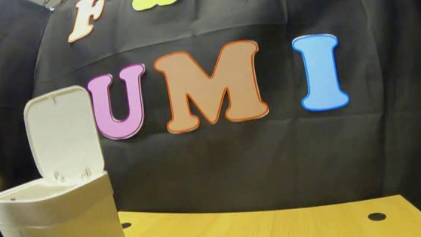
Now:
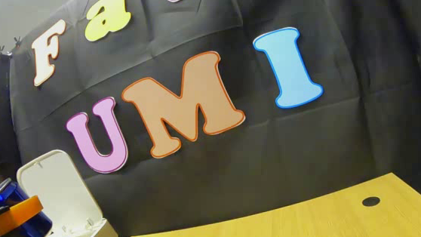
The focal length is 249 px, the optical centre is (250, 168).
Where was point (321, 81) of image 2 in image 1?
[349, 92]
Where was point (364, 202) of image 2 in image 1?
[369, 216]
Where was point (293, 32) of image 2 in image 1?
[332, 39]
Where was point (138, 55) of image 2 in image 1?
[179, 31]
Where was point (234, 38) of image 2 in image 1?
[275, 34]
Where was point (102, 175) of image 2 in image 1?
[110, 140]
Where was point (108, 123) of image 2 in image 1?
[131, 89]
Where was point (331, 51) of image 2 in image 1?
[364, 65]
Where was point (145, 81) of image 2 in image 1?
[180, 55]
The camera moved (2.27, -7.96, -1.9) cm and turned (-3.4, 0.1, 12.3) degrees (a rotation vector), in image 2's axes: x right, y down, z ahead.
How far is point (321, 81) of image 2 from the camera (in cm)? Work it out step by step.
Same point in image 1: (349, 92)
Lens distortion: too large to triangulate
Estimated depth ≈ 72.7 cm
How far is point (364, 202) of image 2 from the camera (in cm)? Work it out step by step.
Same point in image 1: (369, 216)
Lens distortion: too large to triangulate
Estimated depth ≈ 70.0 cm
